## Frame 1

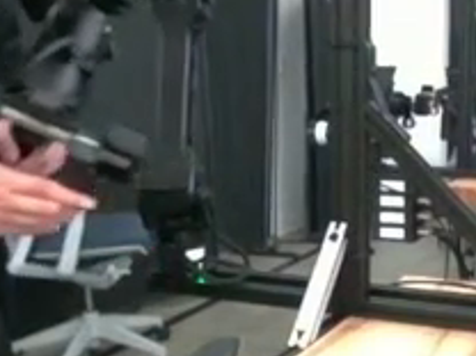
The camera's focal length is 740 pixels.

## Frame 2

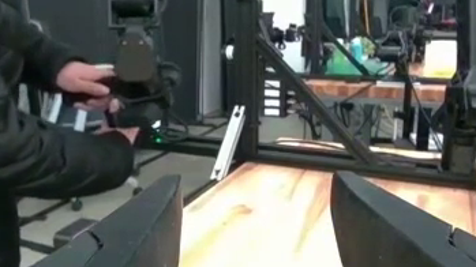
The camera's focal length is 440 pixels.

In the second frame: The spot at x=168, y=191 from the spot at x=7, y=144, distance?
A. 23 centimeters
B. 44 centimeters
B
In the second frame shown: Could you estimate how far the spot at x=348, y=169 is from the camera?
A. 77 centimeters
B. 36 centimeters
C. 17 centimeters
A
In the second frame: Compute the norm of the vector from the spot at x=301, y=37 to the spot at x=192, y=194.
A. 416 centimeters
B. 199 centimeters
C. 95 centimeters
B
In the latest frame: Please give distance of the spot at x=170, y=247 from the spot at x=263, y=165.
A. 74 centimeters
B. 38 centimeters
A
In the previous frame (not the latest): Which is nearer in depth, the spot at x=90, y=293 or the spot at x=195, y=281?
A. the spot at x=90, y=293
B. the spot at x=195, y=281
B
